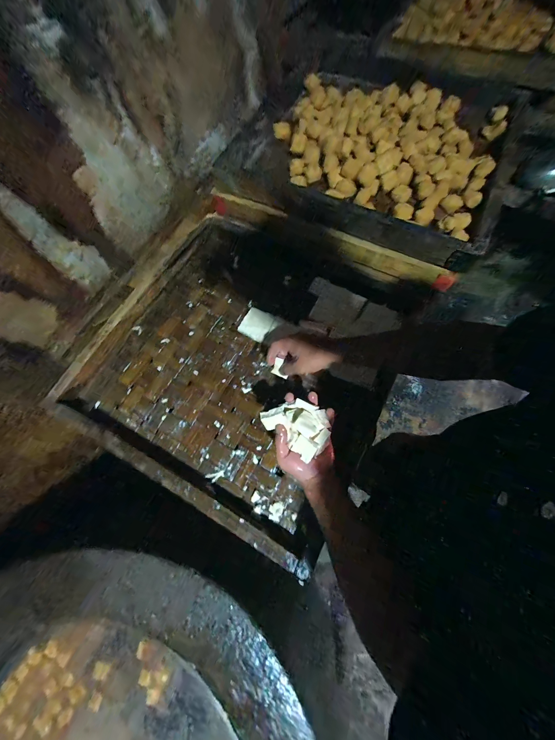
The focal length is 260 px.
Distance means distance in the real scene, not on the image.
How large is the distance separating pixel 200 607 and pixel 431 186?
3.448 feet

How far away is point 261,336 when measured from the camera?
60.6cm

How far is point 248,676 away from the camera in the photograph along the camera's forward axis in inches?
20.19

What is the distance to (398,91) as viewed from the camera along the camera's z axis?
26.53 inches

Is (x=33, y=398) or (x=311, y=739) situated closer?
(x=311, y=739)

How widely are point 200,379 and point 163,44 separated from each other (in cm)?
93.2

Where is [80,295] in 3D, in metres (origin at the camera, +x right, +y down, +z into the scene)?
(-0.583, -0.221, 0.771)

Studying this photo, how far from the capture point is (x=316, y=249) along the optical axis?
0.633 metres

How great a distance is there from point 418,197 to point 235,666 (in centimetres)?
107.3

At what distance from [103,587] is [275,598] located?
1.253 feet

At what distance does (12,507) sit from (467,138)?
1.586 m

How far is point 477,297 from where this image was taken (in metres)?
0.535

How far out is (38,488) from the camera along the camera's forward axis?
0.843m

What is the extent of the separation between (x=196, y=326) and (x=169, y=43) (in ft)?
2.649

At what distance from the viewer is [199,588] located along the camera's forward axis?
1.882 feet

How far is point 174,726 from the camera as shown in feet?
2.148

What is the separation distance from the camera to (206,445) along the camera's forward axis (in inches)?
20.98

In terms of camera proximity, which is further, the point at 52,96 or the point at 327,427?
the point at 52,96

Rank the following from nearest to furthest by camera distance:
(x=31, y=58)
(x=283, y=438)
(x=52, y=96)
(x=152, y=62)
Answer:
1. (x=283, y=438)
2. (x=31, y=58)
3. (x=52, y=96)
4. (x=152, y=62)

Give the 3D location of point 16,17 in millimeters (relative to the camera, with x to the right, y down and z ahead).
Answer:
(-495, -668, 494)

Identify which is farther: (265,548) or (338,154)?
(338,154)

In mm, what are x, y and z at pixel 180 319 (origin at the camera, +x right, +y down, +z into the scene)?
(-238, -123, 640)

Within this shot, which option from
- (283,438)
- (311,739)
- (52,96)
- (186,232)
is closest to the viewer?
(283,438)
